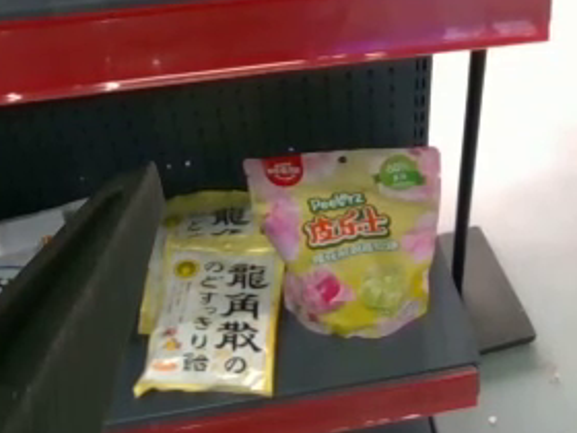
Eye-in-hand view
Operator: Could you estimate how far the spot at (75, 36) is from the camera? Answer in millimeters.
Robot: approximately 353 mm
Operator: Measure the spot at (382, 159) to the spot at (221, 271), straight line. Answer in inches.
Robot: approximately 9.9 in
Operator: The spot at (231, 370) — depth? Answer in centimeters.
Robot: approximately 66.8 cm
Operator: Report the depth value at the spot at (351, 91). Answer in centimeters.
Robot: approximately 77.5 cm
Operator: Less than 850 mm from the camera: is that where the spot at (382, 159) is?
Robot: yep
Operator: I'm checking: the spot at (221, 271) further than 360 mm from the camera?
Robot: yep
